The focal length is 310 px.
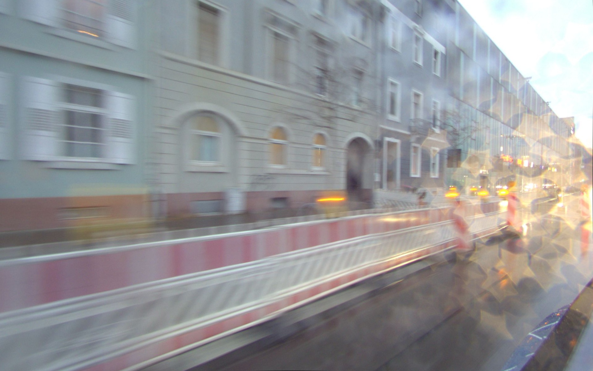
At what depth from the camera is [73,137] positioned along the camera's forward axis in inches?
341

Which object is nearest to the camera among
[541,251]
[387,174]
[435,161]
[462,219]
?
[462,219]

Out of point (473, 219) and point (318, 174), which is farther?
point (318, 174)

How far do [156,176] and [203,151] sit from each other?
2.11 meters

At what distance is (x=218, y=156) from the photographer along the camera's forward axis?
11.5m

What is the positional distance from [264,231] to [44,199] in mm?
5649

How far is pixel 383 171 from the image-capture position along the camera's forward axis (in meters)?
18.7

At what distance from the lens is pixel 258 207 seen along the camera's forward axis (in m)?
12.3

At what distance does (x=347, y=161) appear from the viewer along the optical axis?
1954 centimetres

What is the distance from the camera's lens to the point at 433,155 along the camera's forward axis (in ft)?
77.9

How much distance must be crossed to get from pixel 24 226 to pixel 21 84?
333cm

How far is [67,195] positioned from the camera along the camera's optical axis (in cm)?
810

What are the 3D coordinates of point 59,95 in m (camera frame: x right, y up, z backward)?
(-6.05, 2.16, -7.96)

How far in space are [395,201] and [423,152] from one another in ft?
36.6

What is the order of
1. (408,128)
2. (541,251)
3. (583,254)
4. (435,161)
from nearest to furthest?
(541,251)
(583,254)
(408,128)
(435,161)

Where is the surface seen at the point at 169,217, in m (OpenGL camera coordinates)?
(-3.96, -1.11, -9.83)

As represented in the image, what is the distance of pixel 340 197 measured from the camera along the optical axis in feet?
52.3

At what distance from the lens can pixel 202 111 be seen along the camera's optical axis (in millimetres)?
10865

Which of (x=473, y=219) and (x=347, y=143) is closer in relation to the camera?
(x=473, y=219)

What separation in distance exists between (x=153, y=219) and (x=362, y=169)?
12.9 meters

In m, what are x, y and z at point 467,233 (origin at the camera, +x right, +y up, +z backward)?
(3.96, -1.13, -6.95)

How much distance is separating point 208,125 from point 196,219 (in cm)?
363

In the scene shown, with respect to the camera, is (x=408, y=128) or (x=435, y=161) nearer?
(x=408, y=128)
